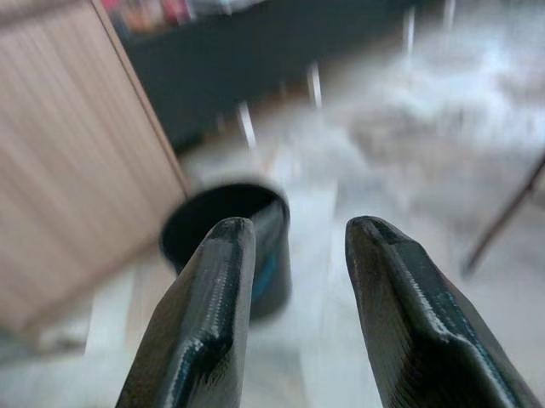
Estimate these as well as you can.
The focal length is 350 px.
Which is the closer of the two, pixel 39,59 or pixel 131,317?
pixel 39,59
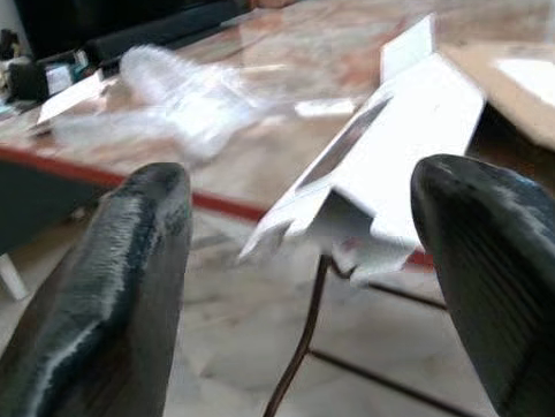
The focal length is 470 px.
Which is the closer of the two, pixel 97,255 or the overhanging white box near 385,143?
pixel 97,255
